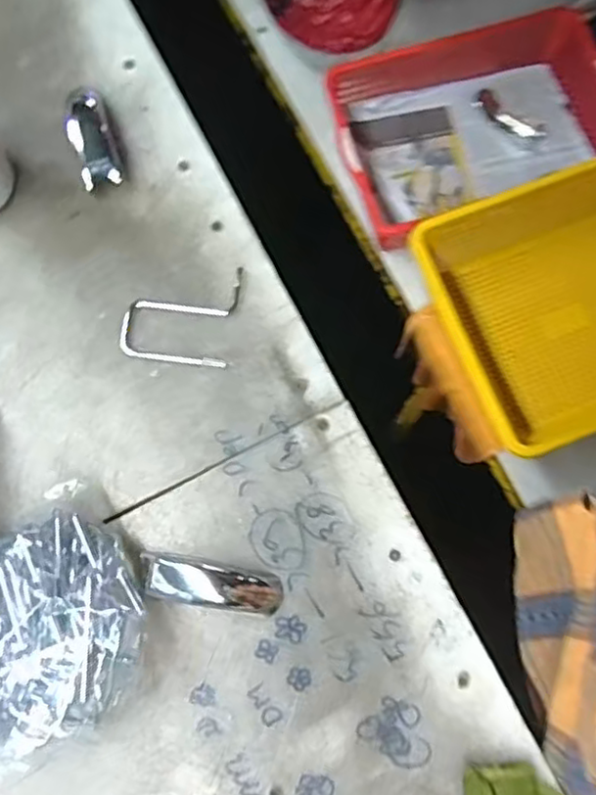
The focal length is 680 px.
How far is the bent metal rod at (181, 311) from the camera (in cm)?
55.6
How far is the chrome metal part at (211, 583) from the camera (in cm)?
50.6
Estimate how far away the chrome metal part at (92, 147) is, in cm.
58.5
